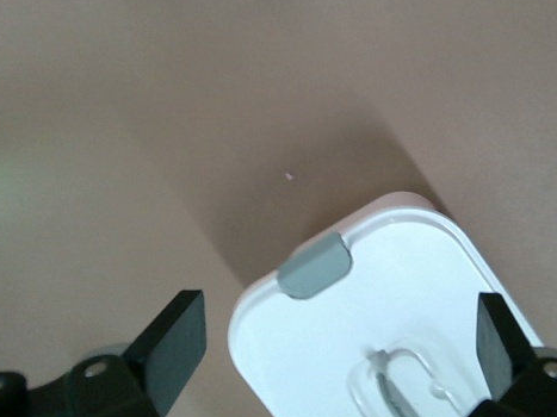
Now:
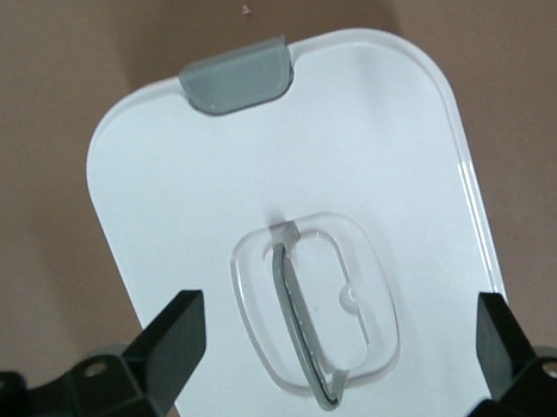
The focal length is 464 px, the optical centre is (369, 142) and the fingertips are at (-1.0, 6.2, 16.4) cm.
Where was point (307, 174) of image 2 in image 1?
[382, 317]
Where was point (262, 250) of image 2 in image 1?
[367, 373]
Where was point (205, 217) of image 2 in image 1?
[321, 364]
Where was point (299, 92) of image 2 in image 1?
[360, 267]
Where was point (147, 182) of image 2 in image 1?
[276, 354]
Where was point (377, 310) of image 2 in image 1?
[460, 390]
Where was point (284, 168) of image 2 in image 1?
[365, 318]
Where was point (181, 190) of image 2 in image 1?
[300, 352]
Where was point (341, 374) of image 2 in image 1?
out of view
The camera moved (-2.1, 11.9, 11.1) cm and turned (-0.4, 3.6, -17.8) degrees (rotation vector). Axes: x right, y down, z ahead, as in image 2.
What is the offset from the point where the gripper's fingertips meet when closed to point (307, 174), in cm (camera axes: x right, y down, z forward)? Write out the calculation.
In image 1: (382, 317)
Lens distortion: small
With the camera's turn undone = (382, 317) rotated by (0.4, -3.6, 17.8) degrees = (300, 305)
Shift in y = 305 − 174 = 131 px
Pixels from centre = 305 − 142 = 163 px
Depth = (focal length × move down − pixels from centre × move ahead) ÷ shift = (464 × 11.9 − 163 × 11.1) ÷ 131 = (5521.6 − 1809.3) ÷ 131 = 3712.3 ÷ 131 = 28.3 cm
Right of the camera = (x − centre x) × depth ÷ focal length = (307 − 369) × 28.3 ÷ 464 = -3.8 cm
Down from the camera = (y − centre y) × depth ÷ focal length = (174 − 142) × 28.3 ÷ 464 = 2.0 cm
Offset = (right, down, depth) − fingertips = (-3.8, 2.0, 28.3) − (-1.0, 6.2, 16.4) = (-2.8, -4.2, 11.9) cm
Is that point where the fingertips would close? no
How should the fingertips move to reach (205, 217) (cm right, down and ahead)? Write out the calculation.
In image 1: (321, 364)
Lens distortion: small
With the camera's turn undone = (321, 364) rotated by (0.4, -3.6, 17.8) degrees = (226, 333)
Shift in y = 333 − 217 = 116 px
Pixels from centre = 333 − 142 = 191 px
Depth = (focal length × move down − pixels from centre × move ahead) ÷ shift = (464 × 11.9 − 191 × 11.1) ÷ 116 = (5521.6 − 2120.1) ÷ 116 = 3401.5 ÷ 116 = 29.3 cm
Right of the camera = (x − centre x) × depth ÷ focal length = (205 − 369) × 29.3 ÷ 464 = -10.4 cm
Down from the camera = (y − centre y) × depth ÷ focal length = (217 − 142) × 29.3 ÷ 464 = 4.7 cm
Offset = (right, down, depth) − fingertips = (-10.4, 4.7, 29.3) − (-1.0, 6.2, 16.4) = (-9.4, -1.5, 12.9) cm
Is that point where the fingertips would close? no
